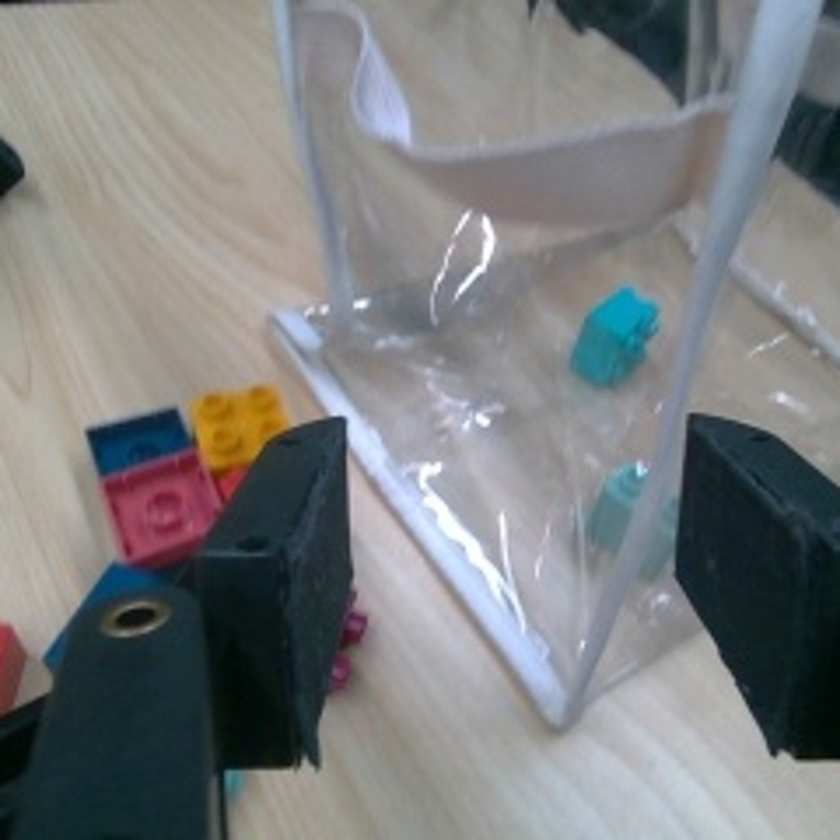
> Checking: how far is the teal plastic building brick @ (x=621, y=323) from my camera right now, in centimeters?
I'd say 32.0cm.
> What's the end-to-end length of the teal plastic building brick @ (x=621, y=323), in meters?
close to 0.042m
